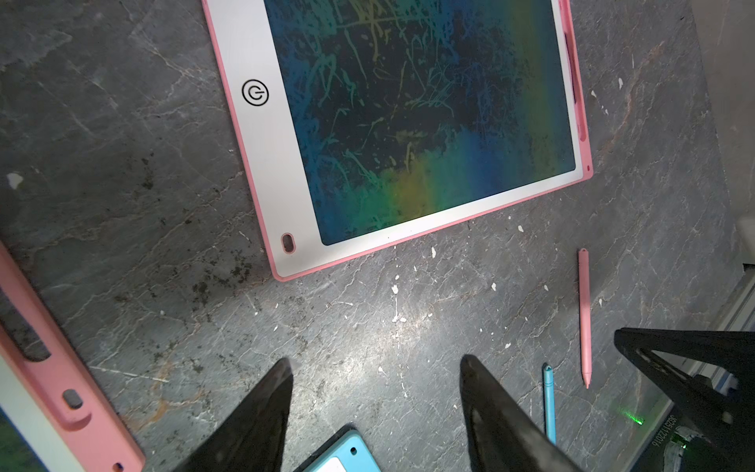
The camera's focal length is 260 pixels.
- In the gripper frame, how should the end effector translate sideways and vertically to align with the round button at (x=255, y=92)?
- Move 6.3cm left and 8.5cm up.
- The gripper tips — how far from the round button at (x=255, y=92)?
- About 13.9cm from the round button at (x=255, y=92).
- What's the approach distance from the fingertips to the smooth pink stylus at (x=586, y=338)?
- 10.9cm in the pointing direction.
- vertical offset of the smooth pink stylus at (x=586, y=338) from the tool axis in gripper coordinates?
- Move the gripper 10.4cm down.
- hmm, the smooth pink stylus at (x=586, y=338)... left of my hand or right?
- From what I can see, right.
